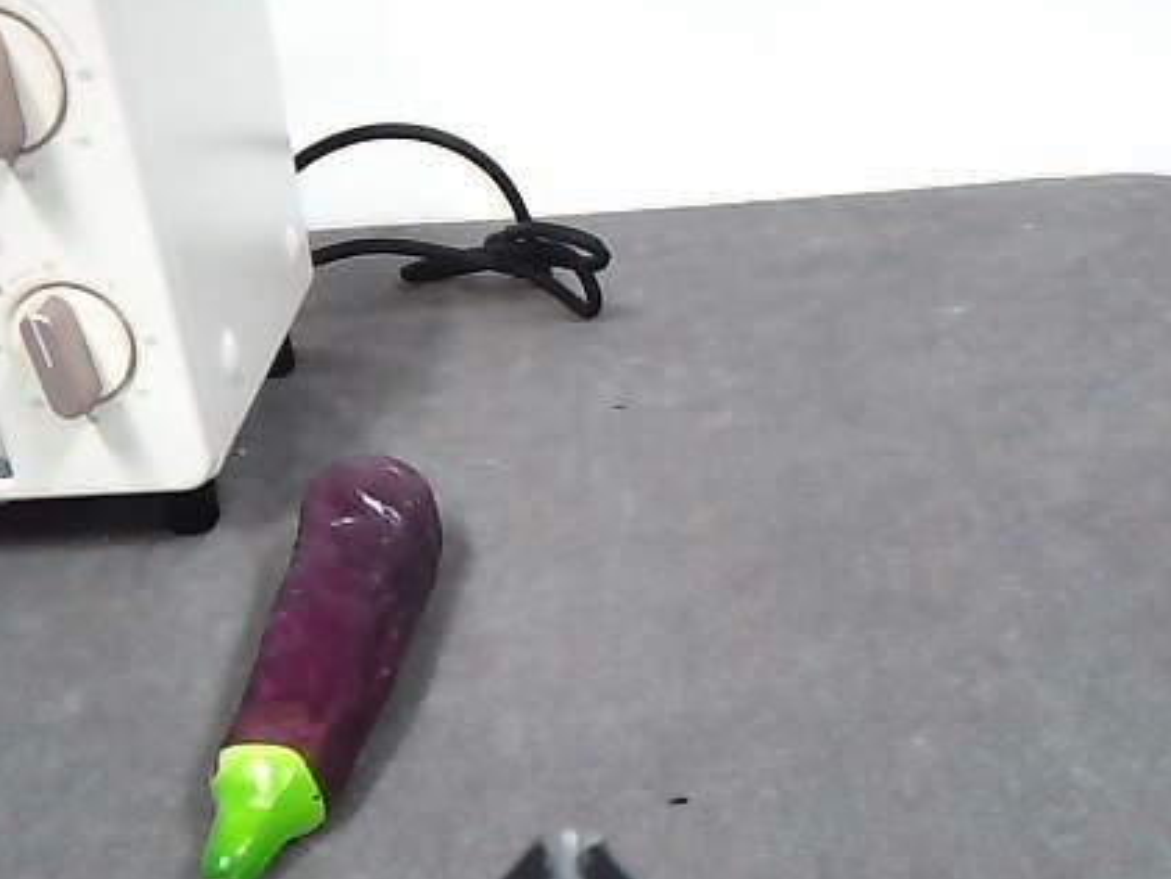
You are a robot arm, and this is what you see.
Suppose someone pokes the eggplant so it slides left in the picture; does it go away from the centre or toward the centre of the frame?
away from the centre
Where would the eggplant land, top or bottom, once the image is given a quarter-turn counterclockwise?
bottom
